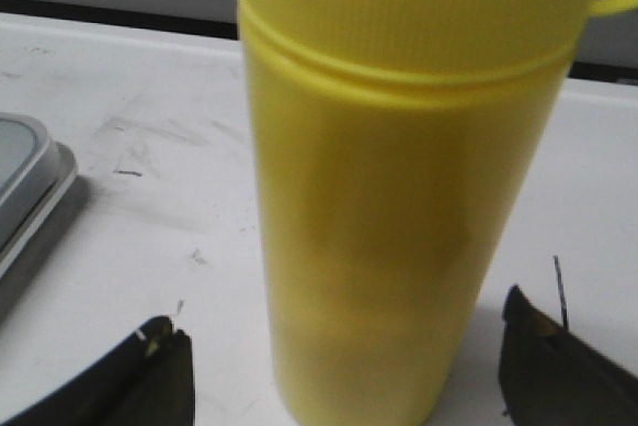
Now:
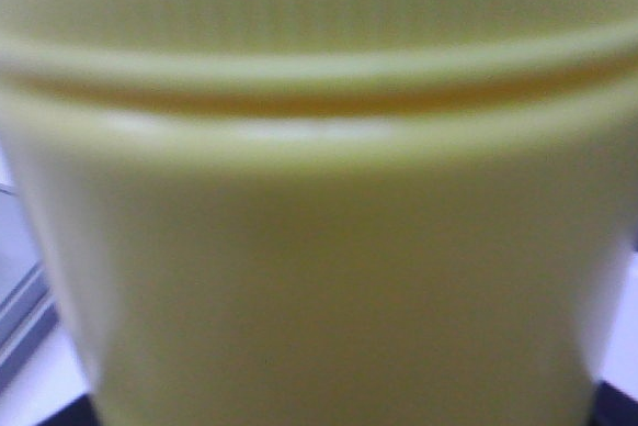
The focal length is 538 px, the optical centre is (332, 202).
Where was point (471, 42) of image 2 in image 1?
out of view
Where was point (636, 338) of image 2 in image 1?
out of view
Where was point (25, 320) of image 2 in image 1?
[15, 244]
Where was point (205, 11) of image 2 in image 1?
out of view
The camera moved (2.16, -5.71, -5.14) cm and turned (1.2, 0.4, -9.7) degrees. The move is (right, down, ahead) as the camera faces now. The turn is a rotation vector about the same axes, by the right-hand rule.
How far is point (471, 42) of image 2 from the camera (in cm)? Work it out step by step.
Match in image 1: out of view, so can't triangulate
Depth by eye ≈ 7.2 cm
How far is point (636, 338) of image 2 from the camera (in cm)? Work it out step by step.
Match in image 1: out of view, so can't triangulate
Depth by eye ≈ 34.8 cm
